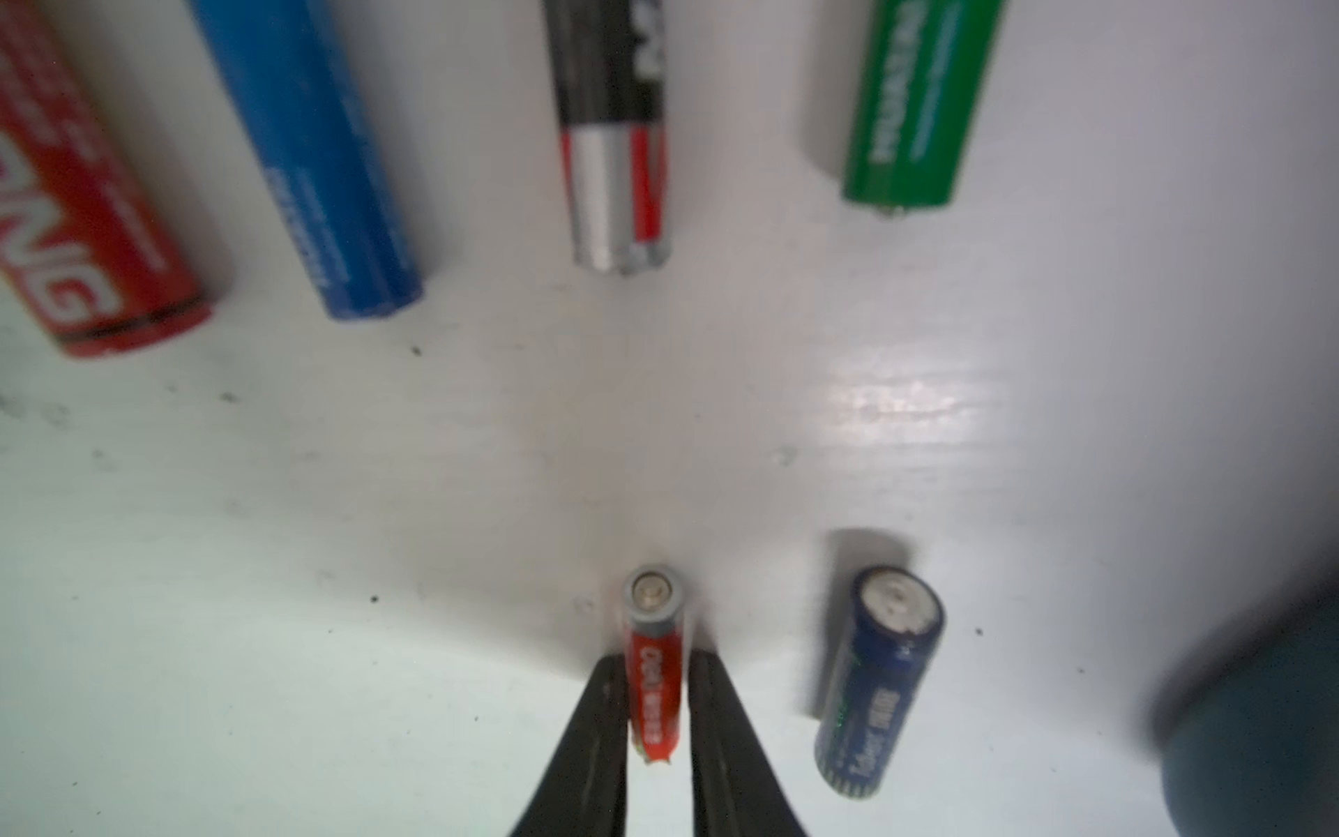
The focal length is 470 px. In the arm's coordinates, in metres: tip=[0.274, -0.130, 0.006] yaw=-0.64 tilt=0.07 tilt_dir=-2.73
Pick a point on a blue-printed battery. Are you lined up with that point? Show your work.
Blue-printed battery: pixel (276, 50)
Going straight down, the gripper lands at: (665, 678)
Error right in the picture ~ -0.032 m
Error up in the picture ~ 0.097 m
Picture right, in the arm's axes = (cos(yaw), sin(yaw)) = (cos(-0.64), sin(-0.64)) = (0.802, -0.597)
Picture up, in the arm's axes = (-sin(yaw), cos(yaw)) = (0.597, 0.802)
Move = error right * picture right + error up * picture up = -0.032 * (0.802, -0.597) + 0.097 * (0.597, 0.802) = (0.032, 0.097) m
New position = tip + move = (0.274, -0.130) + (0.032, 0.097) = (0.306, -0.033) m
Distance to move = sqrt(0.032**2 + 0.097**2) = 0.102 m
Lined up (within 0.02 m)? 0.102 >= 0.02, so no
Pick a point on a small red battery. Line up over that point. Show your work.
Small red battery: pixel (653, 591)
Going straight down, the gripper lands at: (665, 678)
Error right in the picture ~ -0.002 m
Error up in the picture ~ 0.028 m
Picture right, in the arm's axes = (cos(yaw), sin(yaw)) = (cos(-0.64), sin(-0.64)) = (0.802, -0.597)
Picture up, in the arm's axes = (-sin(yaw), cos(yaw)) = (0.597, 0.802)
Move = error right * picture right + error up * picture up = -0.002 * (0.802, -0.597) + 0.028 * (0.597, 0.802) = (0.015, 0.024) m
New position = tip + move = (0.274, -0.130) + (0.015, 0.024) = (0.289, -0.106) m
Distance to move = sqrt(0.015**2 + 0.024**2) = 0.028 m
Lined up before moving (within 0.02 m)? 0.028 >= 0.02, so no
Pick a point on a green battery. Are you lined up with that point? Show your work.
Green battery: pixel (927, 56)
Going straight down, the gripper lands at: (665, 678)
Error right in the picture ~ 0.021 m
Error up in the picture ~ 0.096 m
Picture right, in the arm's axes = (cos(yaw), sin(yaw)) = (cos(-0.64), sin(-0.64)) = (0.802, -0.597)
Picture up, in the arm's axes = (-sin(yaw), cos(yaw)) = (0.597, 0.802)
Move = error right * picture right + error up * picture up = 0.021 * (0.802, -0.597) + 0.096 * (0.597, 0.802) = (0.074, 0.064) m
New position = tip + move = (0.274, -0.130) + (0.074, 0.064) = (0.348, -0.066) m
Distance to move = sqrt(0.074**2 + 0.064**2) = 0.098 m
Lined up (within 0.02 m)? 0.098 >= 0.02, so no
